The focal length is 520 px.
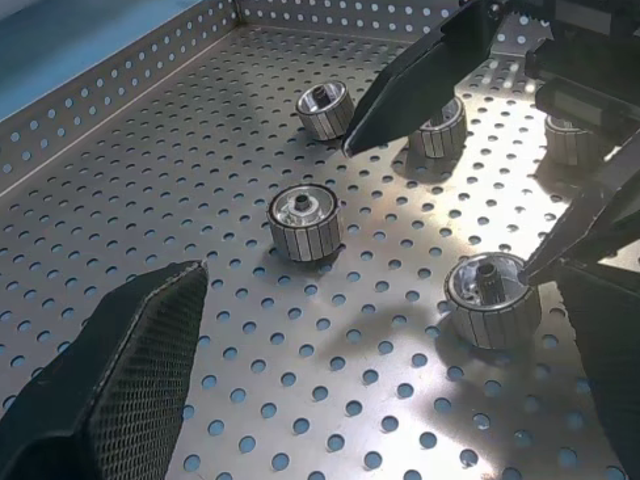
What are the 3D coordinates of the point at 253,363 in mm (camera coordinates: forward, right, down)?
(223, -28, 53)

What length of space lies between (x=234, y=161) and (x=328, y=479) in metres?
0.205

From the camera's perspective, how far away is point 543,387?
19.3 centimetres

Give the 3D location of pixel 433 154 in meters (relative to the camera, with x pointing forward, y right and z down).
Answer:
(0.301, 0.067, -0.050)

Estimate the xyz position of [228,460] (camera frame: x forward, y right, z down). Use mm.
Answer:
(194, -34, 83)

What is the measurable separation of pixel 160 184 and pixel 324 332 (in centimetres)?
15.6

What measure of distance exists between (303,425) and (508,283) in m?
0.097

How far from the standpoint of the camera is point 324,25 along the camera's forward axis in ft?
1.443

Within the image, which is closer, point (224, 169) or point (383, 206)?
point (383, 206)

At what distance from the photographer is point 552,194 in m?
0.268

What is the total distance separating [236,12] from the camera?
47.4cm

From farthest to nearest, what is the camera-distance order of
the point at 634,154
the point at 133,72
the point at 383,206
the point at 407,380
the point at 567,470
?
1. the point at 133,72
2. the point at 383,206
3. the point at 407,380
4. the point at 567,470
5. the point at 634,154

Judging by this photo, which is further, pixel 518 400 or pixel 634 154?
pixel 518 400

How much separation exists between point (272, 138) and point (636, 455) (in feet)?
0.973

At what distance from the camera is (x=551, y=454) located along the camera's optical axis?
0.576 feet

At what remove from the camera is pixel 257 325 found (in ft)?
0.773

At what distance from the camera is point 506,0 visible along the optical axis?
0.181 m

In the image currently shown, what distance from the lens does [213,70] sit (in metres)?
0.424

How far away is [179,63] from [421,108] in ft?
0.959

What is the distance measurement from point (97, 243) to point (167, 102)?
0.492ft

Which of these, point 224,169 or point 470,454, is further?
point 224,169

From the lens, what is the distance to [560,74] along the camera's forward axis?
188 mm

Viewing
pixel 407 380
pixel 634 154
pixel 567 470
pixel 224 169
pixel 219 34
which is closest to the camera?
pixel 634 154
